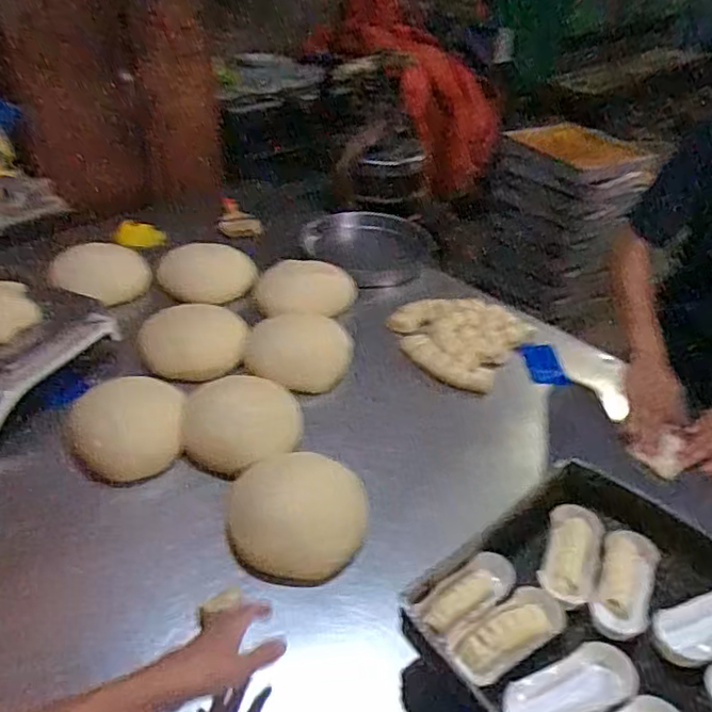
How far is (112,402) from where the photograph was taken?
106.5cm

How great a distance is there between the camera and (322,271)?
1.447m

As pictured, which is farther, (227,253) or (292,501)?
(227,253)

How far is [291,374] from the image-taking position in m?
1.272

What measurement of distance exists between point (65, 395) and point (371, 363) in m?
0.546

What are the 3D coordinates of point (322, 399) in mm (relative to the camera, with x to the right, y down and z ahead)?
(-62, 79, 1195)

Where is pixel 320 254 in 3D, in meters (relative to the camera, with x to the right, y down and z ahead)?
(-0.088, -0.250, 1.597)

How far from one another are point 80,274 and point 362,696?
3.758 ft

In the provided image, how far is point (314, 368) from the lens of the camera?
127.7cm

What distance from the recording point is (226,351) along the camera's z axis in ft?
4.209

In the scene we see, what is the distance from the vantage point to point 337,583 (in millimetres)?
854

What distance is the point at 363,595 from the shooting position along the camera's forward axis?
32.46 inches

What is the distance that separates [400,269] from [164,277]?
0.549m

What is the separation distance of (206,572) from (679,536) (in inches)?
24.72

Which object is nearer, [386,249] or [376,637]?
[376,637]

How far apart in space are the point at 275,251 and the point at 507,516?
0.978 metres

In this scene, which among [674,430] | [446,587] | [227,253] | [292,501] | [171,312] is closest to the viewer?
[446,587]

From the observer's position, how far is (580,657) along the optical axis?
72.6cm

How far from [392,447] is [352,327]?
337 millimetres

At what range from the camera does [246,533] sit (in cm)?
94.2

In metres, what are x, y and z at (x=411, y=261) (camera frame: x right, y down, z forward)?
(0.132, -0.223, 1.536)

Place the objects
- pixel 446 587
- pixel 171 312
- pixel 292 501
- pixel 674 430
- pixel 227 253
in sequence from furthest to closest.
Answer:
pixel 227 253, pixel 171 312, pixel 674 430, pixel 292 501, pixel 446 587

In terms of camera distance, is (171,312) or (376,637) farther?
(171,312)
